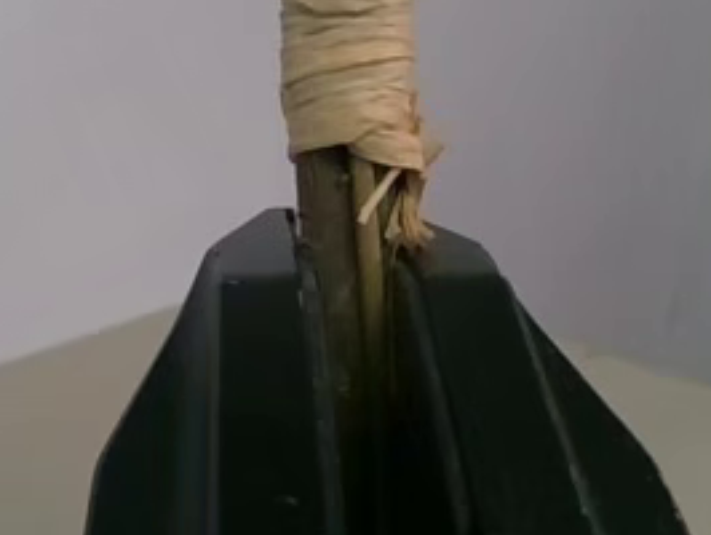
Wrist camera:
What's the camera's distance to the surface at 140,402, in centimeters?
7.1 cm.
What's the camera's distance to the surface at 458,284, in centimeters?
8.2 cm.
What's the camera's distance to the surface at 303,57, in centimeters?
8.8 cm.
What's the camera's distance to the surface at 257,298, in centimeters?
7.8 cm.
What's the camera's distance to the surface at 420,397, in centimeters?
7.3 cm.
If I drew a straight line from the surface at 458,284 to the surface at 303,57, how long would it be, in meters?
0.023 m.
